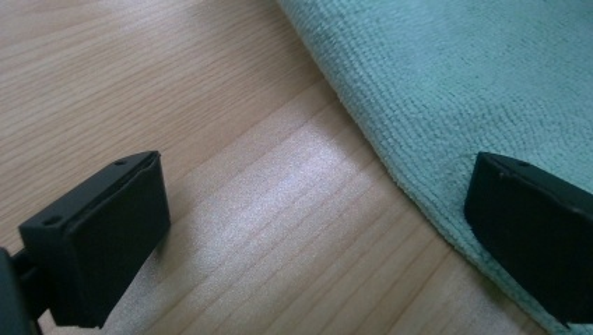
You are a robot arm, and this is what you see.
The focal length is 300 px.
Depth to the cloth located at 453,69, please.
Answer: 4in
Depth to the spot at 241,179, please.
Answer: 4in
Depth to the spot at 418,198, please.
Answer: 4in
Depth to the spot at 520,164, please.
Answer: 3in
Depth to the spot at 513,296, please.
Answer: 3in
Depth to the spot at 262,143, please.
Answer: 4in
